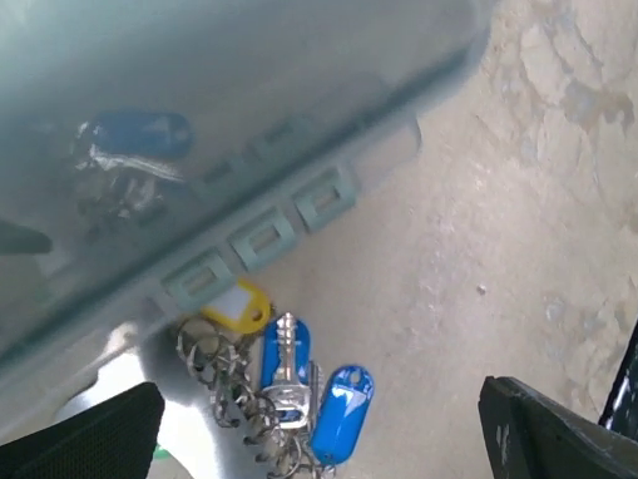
In top-left-origin pixel coordinates, would checking whether the y of the blue key at pixel x=350, y=389 is below the y of the yellow tag at pixel x=240, y=309 numerically return true?
No.

Which sits closer to the frame's right border: the yellow tag at pixel x=240, y=309 or the blue key at pixel x=350, y=389?
The blue key.

To line the yellow tag at pixel x=240, y=309 up vertically with the blue key at pixel x=350, y=389 in the picture, must the yellow tag at pixel x=240, y=309 slide to the left?
No.

